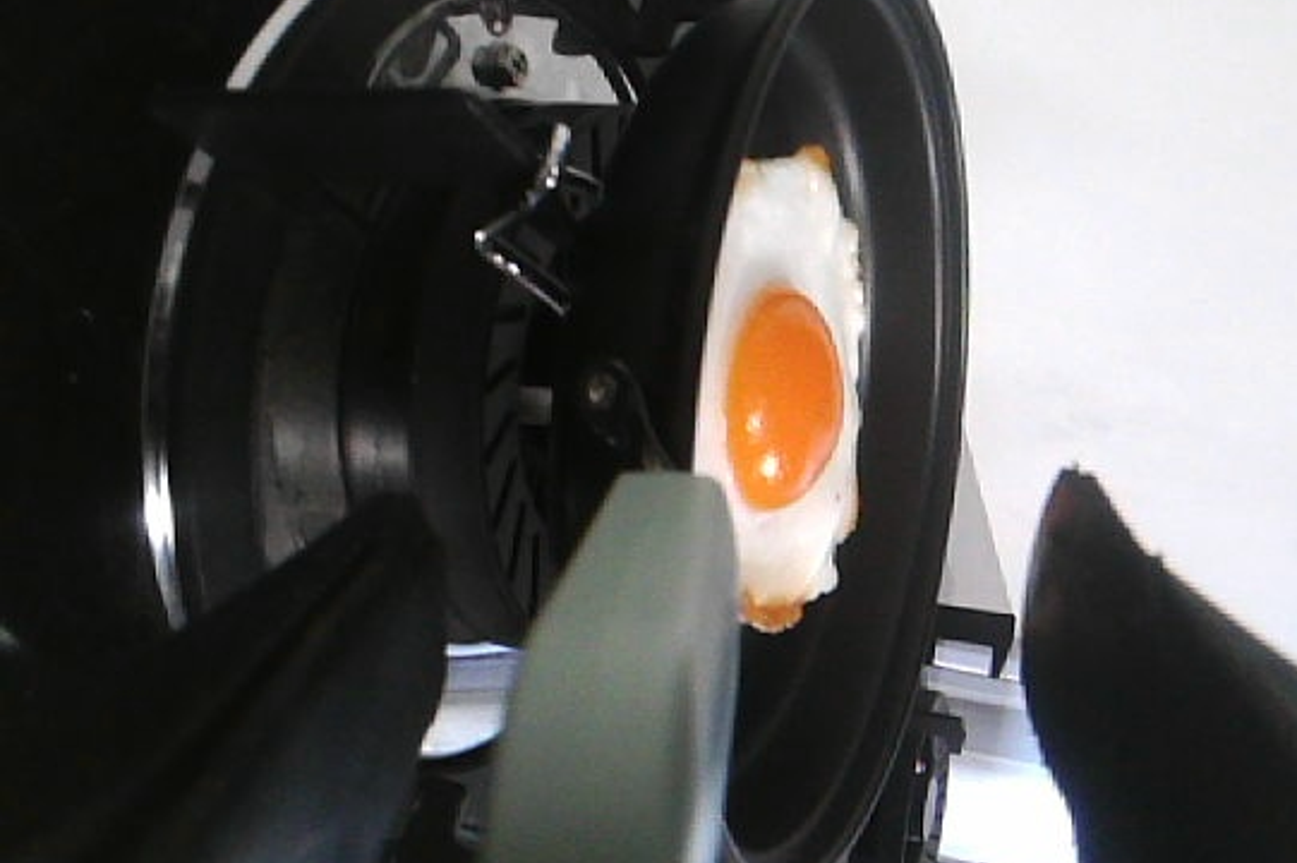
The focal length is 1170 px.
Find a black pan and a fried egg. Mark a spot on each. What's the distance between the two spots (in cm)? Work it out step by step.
Black pan: at (828, 61), depth ≈ 23.9 cm
Fried egg: at (775, 430), depth ≈ 21.0 cm
Offset across the image ≈ 7.3 cm
Depth offset = 23.9 - 21.0 = 2.9 cm
Straight-line distance = sqrt(offset across the image^2 + depth offset^2) = sqrt(7.3^2 + 2.9^2) = 7.9 cm
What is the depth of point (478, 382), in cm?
19.0
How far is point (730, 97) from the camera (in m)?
0.160
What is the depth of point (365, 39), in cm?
19.2
